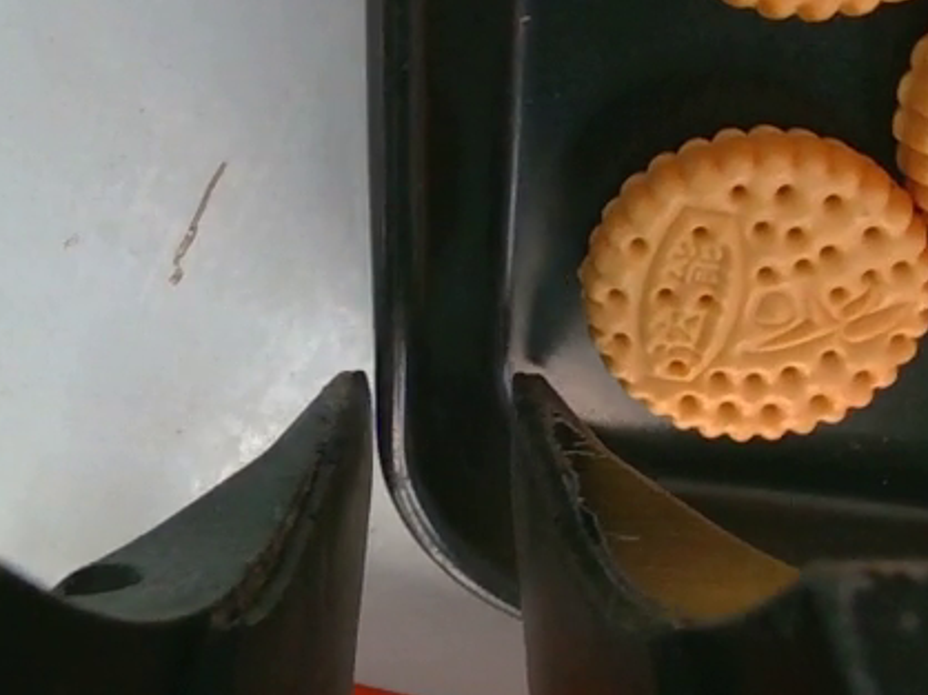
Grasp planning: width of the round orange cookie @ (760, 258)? 4.3 cm.
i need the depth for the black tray 12.3 cm.
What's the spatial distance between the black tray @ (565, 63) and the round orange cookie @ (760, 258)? 3.6 cm.
